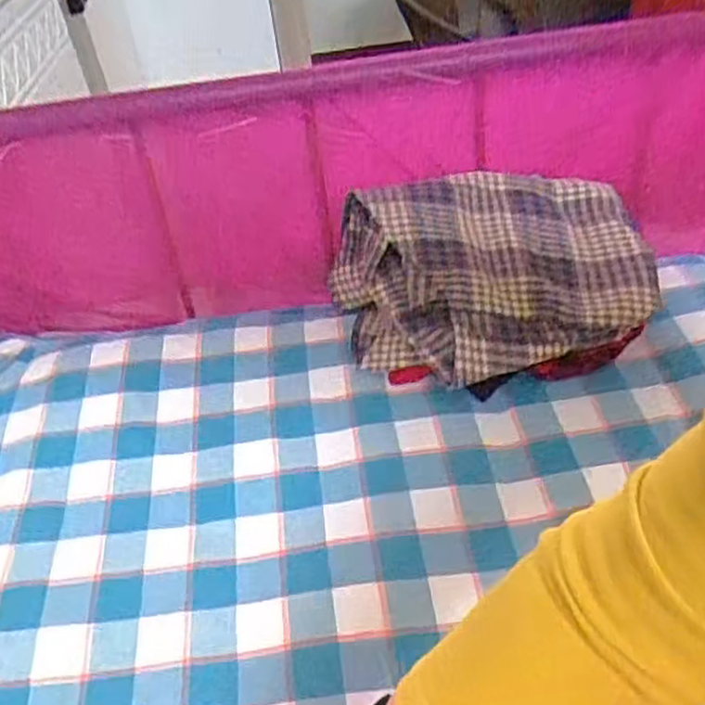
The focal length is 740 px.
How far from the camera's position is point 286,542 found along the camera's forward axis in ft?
2.274

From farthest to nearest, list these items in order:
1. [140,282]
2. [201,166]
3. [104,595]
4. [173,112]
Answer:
[140,282] > [201,166] > [173,112] > [104,595]

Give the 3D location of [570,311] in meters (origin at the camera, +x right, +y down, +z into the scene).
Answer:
(0.233, -0.044, 0.788)

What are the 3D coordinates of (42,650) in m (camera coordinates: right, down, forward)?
(-0.262, 0.252, 0.625)

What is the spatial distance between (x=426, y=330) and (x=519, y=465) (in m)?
0.170

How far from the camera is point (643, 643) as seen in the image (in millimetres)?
326

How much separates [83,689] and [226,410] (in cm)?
30.7

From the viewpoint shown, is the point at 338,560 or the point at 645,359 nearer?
the point at 338,560

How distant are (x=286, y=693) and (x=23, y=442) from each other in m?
0.398

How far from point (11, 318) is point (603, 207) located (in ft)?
2.469

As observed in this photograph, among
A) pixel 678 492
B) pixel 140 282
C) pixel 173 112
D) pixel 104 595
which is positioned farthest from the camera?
pixel 140 282

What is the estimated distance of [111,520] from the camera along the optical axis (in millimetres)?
725

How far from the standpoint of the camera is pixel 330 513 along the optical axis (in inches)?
28.33

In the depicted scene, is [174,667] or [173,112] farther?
[173,112]

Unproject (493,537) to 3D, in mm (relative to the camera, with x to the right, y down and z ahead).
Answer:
(131, 172, 685)

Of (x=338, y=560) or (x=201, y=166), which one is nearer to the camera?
(x=338, y=560)

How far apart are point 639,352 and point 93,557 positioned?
61.1 centimetres

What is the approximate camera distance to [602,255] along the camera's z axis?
82.0 centimetres

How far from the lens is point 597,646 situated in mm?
343

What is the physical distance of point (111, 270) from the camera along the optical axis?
97.5cm

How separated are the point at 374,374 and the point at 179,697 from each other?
1.236ft

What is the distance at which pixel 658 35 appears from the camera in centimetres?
88.8

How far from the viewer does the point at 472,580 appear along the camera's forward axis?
661mm
